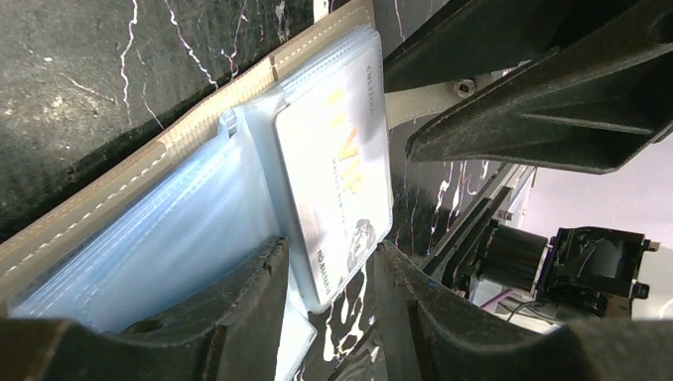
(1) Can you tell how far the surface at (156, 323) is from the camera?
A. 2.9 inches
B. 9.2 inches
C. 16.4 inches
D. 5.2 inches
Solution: A. 2.9 inches
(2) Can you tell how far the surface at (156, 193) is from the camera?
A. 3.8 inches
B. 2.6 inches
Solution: A. 3.8 inches
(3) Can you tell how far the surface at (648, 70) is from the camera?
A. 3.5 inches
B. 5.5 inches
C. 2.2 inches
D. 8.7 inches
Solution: B. 5.5 inches
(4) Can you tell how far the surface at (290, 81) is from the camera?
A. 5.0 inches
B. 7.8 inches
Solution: A. 5.0 inches
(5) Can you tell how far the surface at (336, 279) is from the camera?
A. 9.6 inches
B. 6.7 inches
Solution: B. 6.7 inches
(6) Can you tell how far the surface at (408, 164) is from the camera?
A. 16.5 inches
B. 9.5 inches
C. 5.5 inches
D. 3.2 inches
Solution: B. 9.5 inches
